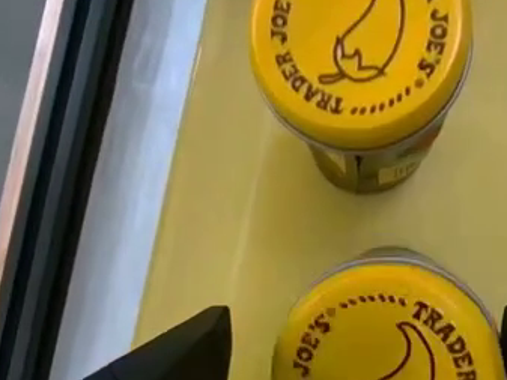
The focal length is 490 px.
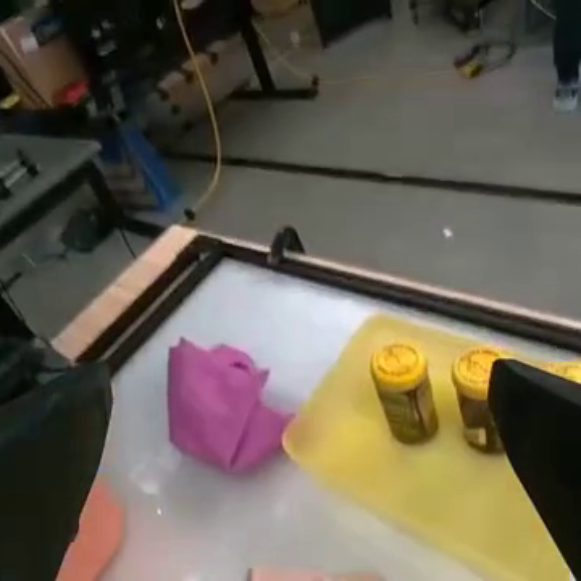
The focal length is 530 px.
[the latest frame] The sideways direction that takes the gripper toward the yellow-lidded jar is right.
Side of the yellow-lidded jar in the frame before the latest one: right.
